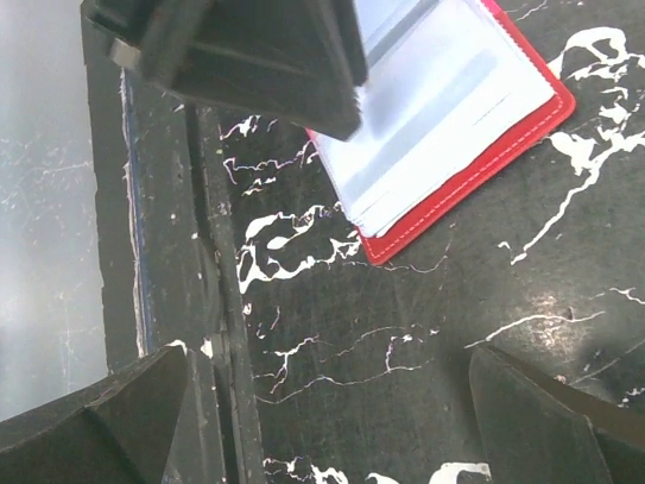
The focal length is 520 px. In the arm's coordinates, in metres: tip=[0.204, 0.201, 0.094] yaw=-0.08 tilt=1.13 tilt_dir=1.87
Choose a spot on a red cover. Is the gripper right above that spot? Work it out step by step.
Red cover: at (537, 125)
Where the gripper would land: (449, 355)
Offset right in the picture: about 0.044 m
Offset up in the picture: about 0.084 m
Picture right, in the arm's axes = (cos(yaw), sin(yaw)) = (cos(-0.08), sin(-0.08)) = (0.997, -0.080)
Picture up, in the arm's axes = (-sin(yaw), cos(yaw)) = (0.080, 0.997)
Move = offset right * picture right + offset up * picture up = 0.044 * (0.997, -0.080) + 0.084 * (0.080, 0.997) = (0.051, 0.080) m
New position = tip + move = (0.204, 0.201) + (0.051, 0.080) = (0.255, 0.281) m
Length of the move = sqrt(0.051^2 + 0.080^2) = 0.095 m
Lined up (within 0.02 m)? 0.095 >= 0.02, so no
